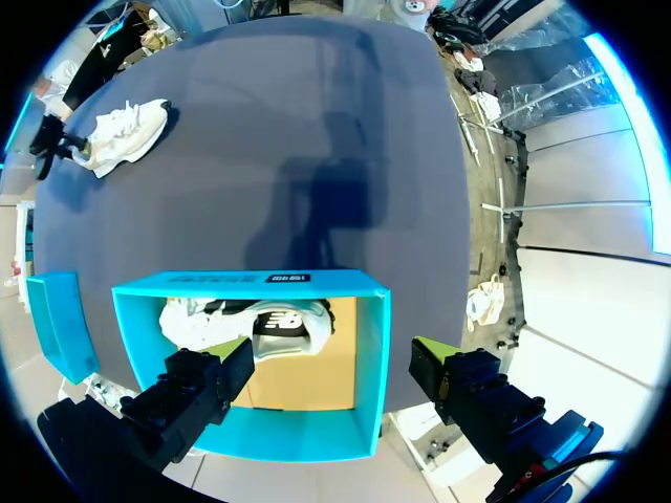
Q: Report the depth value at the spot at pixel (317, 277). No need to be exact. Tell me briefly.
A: Seen from the camera, the spot at pixel (317, 277) lies at a depth of 0.29 metres.
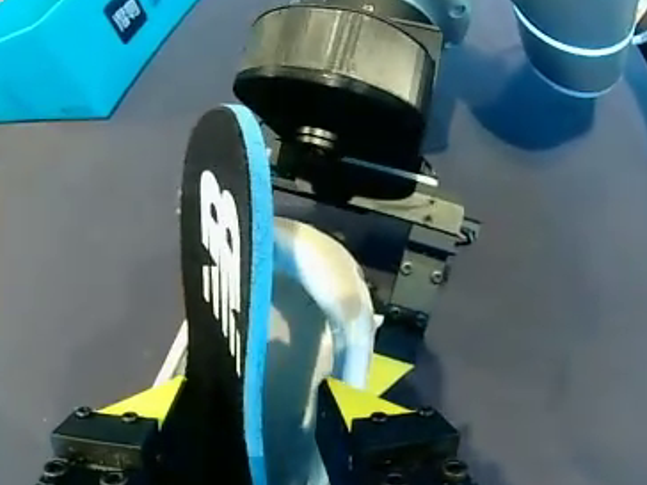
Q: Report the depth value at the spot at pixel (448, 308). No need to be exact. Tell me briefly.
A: Seen from the camera, the spot at pixel (448, 308) lies at a depth of 0.23 metres.
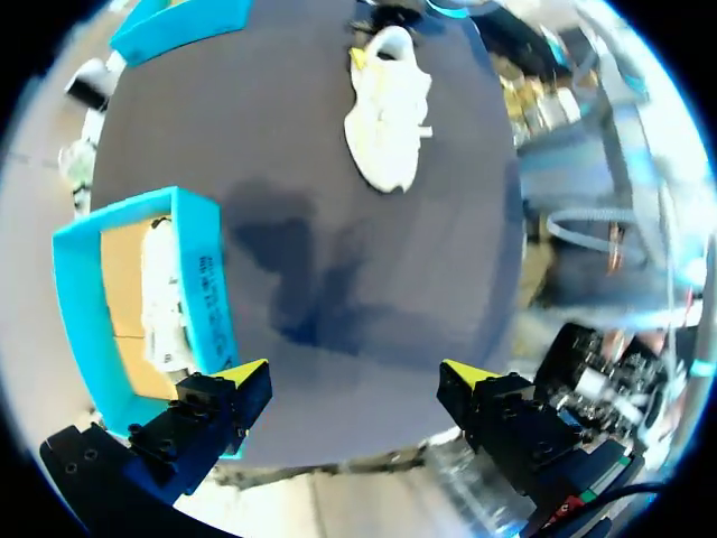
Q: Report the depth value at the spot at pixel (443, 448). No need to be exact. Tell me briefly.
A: Seen from the camera, the spot at pixel (443, 448) lies at a depth of 1.51 metres.
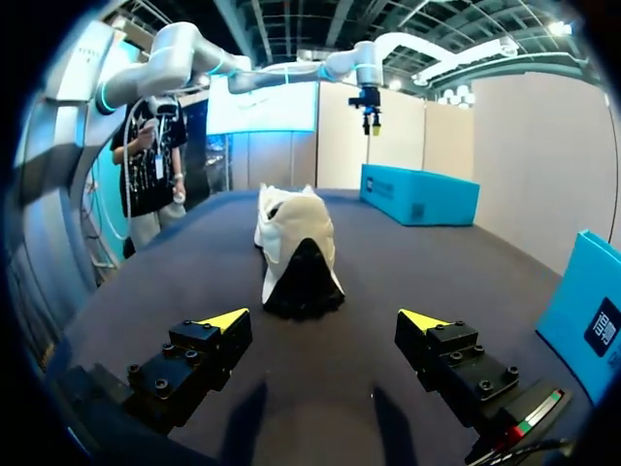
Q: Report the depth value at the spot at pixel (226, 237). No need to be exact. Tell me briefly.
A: Seen from the camera, the spot at pixel (226, 237) lies at a depth of 0.39 metres.
